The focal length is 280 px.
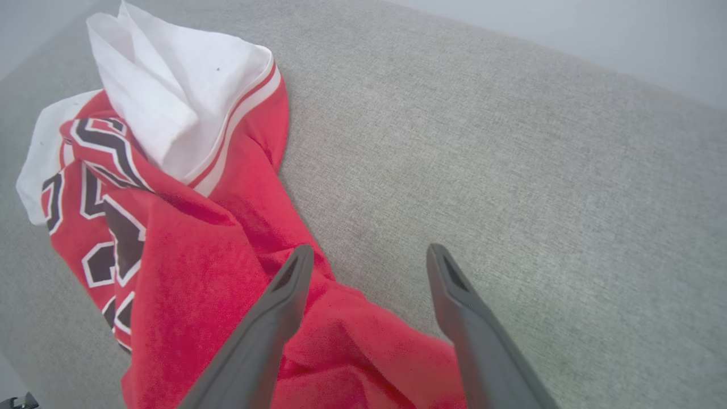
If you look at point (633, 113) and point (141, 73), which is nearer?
point (141, 73)

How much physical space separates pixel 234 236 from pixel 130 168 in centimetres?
6.1

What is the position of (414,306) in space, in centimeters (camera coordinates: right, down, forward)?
(3.1, 6.1, 16.6)

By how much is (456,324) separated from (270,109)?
19.3 centimetres

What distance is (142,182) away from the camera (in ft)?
0.463

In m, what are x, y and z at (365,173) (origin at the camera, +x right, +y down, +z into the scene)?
(0.002, -0.022, 0.204)

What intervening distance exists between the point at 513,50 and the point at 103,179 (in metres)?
0.334

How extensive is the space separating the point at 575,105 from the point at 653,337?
0.173 m

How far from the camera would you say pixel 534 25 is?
0.379m

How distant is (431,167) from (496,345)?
0.149 meters

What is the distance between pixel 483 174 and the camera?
197 millimetres

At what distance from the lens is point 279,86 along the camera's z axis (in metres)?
0.215

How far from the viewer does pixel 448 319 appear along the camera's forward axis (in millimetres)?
82

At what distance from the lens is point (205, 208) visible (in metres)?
0.150

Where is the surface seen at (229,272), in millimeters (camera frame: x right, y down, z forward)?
(-67, 35, 141)

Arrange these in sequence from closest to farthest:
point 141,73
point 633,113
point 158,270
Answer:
point 158,270 < point 141,73 < point 633,113

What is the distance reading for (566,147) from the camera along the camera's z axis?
0.203 metres

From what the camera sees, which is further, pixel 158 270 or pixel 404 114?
pixel 404 114

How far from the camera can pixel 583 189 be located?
18.7cm

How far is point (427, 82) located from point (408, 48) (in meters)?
0.052

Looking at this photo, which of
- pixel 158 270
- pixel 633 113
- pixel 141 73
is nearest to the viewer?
pixel 158 270

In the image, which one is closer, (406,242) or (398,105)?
(406,242)

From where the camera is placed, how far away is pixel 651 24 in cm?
31.4
